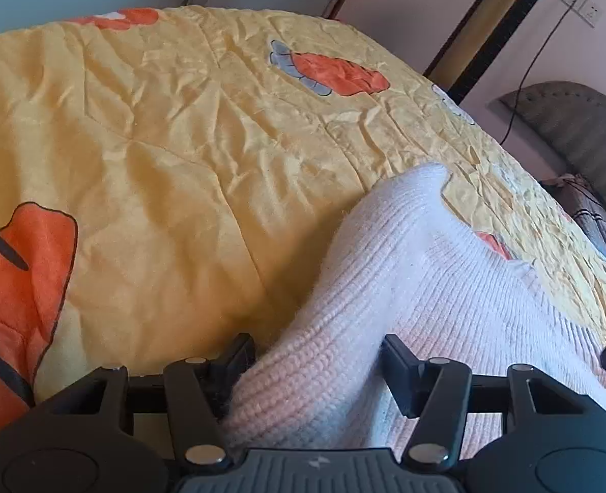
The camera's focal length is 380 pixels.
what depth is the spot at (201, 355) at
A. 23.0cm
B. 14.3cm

B.

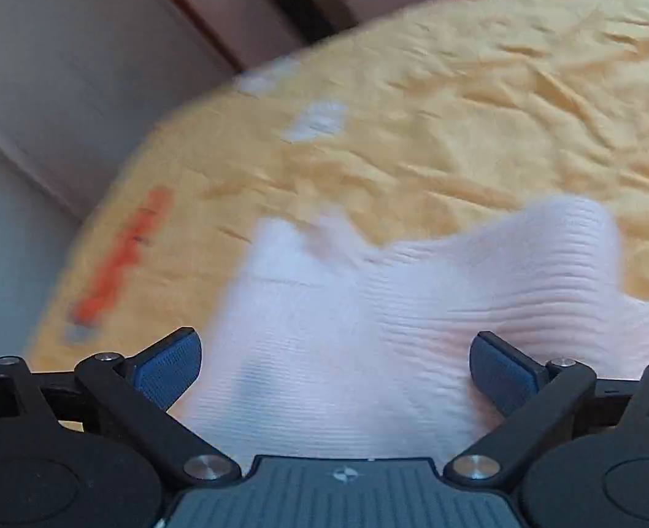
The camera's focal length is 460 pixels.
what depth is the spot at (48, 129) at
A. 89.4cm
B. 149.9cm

A.

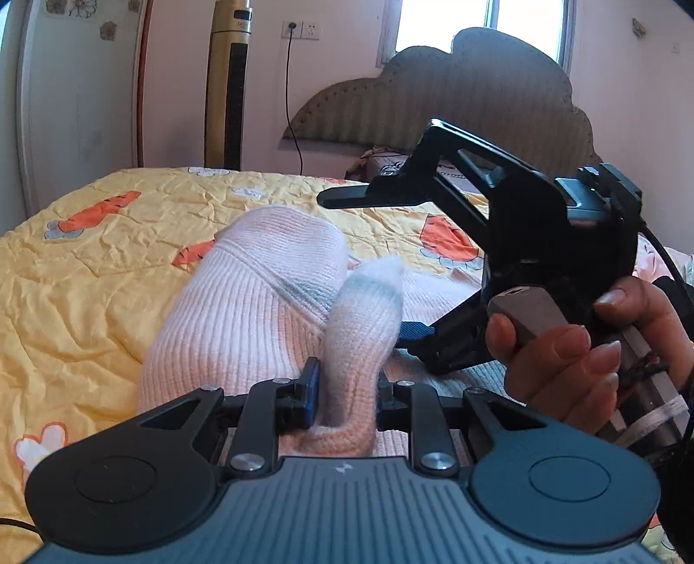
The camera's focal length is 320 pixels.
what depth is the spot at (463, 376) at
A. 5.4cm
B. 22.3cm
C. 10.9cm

B.

